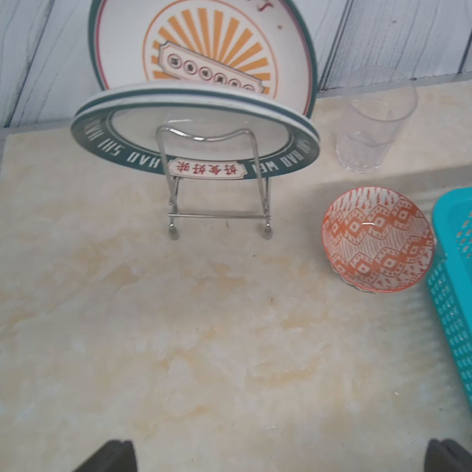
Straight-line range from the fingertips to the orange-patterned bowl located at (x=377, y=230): 313 millimeters.
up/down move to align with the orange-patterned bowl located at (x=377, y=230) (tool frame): 43 millimeters down.
